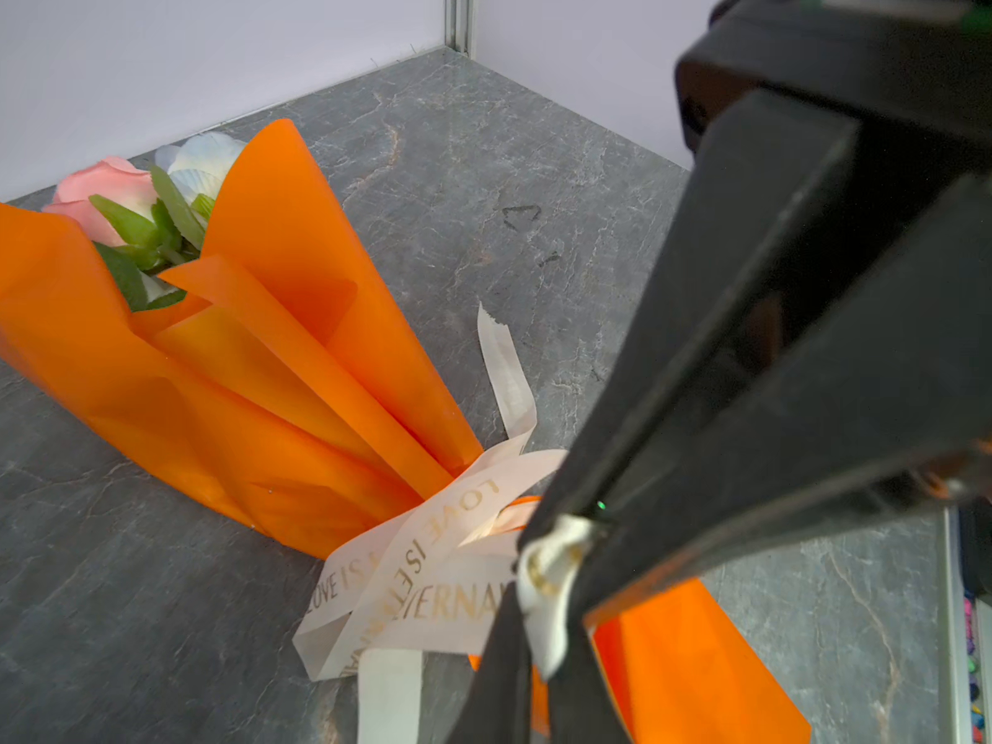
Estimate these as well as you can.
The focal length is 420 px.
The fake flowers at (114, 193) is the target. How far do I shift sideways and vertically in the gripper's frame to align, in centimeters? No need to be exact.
left by 24 and up by 6
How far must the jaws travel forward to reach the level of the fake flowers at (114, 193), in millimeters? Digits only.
202
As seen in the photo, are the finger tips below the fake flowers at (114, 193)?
yes
